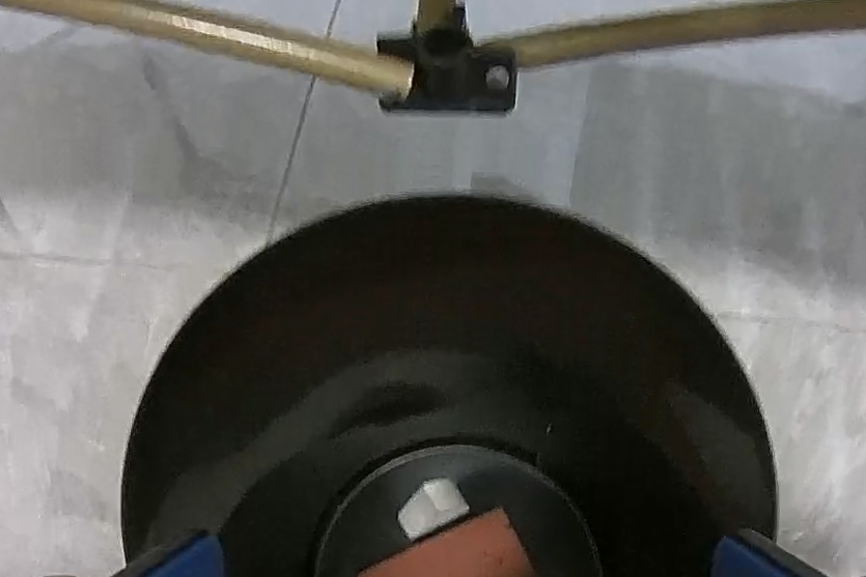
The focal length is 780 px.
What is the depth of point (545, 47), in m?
0.250
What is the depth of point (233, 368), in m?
0.288
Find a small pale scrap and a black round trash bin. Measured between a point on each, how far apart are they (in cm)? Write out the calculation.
Small pale scrap: at (430, 509), depth: about 49.6 cm
Black round trash bin: at (693, 320), depth: about 26.4 cm
Gap in the image plane: about 15.4 cm
Depth gap = 49.6 - 26.4 = 23.2 cm
Total distance = sqrt(gap in the image plane^2 + depth gap^2) = sqrt(15.4^2 + 23.2^2) = 27.8 cm
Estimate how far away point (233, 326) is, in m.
0.278
